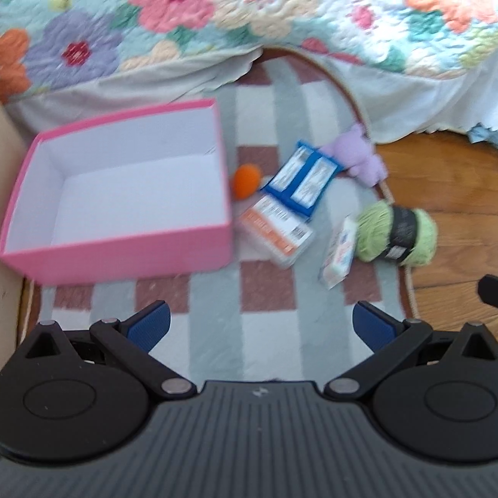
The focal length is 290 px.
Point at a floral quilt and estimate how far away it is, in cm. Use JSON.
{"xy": [448, 30], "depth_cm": 27.6}
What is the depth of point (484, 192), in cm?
48.1
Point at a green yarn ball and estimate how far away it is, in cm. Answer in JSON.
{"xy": [375, 218], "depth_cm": 33.7}
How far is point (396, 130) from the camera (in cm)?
47.5
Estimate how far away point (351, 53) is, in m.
0.362
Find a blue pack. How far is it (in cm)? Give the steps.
Pixel: (301, 180)
Opposite edges: (284, 165), (323, 192)
Span in pixels = sqrt((323 - 284)^2 + (192 - 165)^2) = 47 px
Real span ≈ 7.0 cm
Distance from the camera = focal length * real span / span in pixels = 290 * 7.0 / 47 = 43.2 cm
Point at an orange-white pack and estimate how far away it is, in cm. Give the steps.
Pixel: (269, 223)
Opposite edges: (250, 207), (301, 252)
Span in pixels = sqrt((301 - 250)^2 + (252 - 207)^2) = 68 px
Real span ≈ 8.8 cm
Distance from the camera = focal length * real span / span in pixels = 290 * 8.8 / 68 = 37.5 cm
